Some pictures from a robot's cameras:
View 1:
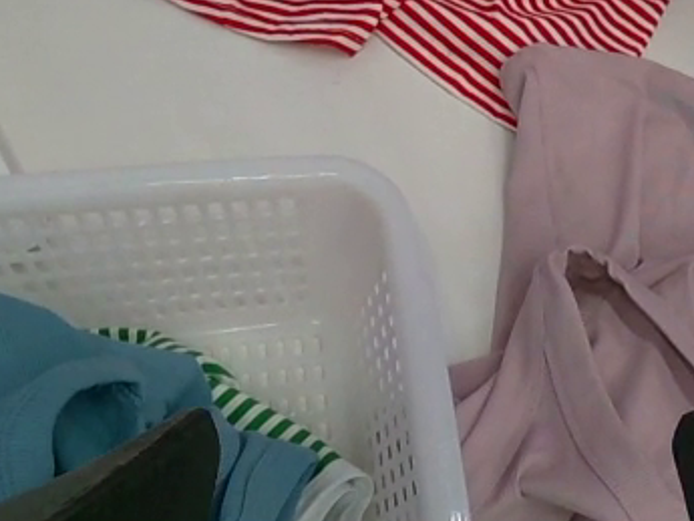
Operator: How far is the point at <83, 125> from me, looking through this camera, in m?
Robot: 0.492
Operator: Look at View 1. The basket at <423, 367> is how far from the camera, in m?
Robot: 0.315
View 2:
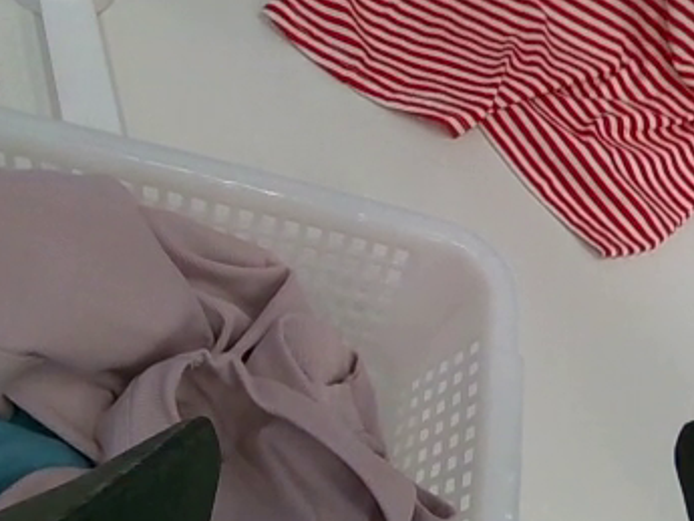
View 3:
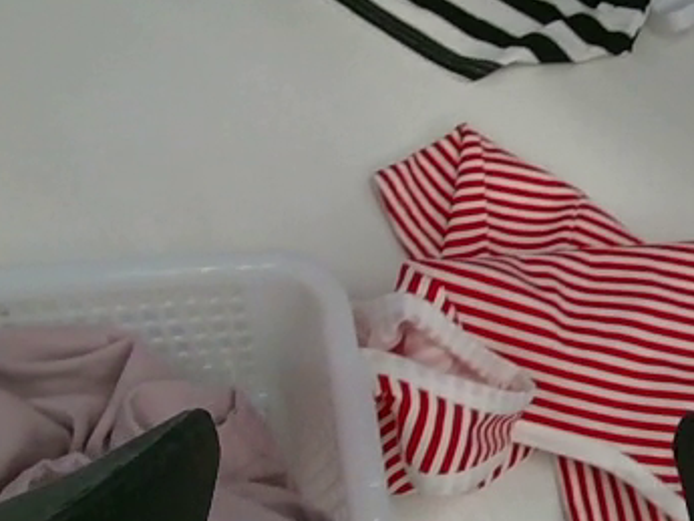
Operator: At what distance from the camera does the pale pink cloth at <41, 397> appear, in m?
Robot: 0.356
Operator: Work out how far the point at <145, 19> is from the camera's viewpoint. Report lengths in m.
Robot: 0.581
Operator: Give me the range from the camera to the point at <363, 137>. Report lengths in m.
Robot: 0.540
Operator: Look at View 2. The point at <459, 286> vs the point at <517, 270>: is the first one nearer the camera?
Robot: yep
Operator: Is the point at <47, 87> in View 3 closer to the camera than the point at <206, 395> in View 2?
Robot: nope
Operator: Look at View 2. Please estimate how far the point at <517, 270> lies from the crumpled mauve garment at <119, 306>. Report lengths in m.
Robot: 0.271
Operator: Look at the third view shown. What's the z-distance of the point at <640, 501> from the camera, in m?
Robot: 0.413
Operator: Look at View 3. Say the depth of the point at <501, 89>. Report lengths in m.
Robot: 0.561
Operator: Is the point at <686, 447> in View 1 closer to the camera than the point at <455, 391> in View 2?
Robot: yep
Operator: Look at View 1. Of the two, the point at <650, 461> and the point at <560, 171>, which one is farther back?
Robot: point at <560, 171>
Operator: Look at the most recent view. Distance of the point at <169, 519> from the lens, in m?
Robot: 0.126
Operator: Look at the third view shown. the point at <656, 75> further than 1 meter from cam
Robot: nope
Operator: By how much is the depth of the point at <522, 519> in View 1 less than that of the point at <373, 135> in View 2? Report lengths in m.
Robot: 0.167
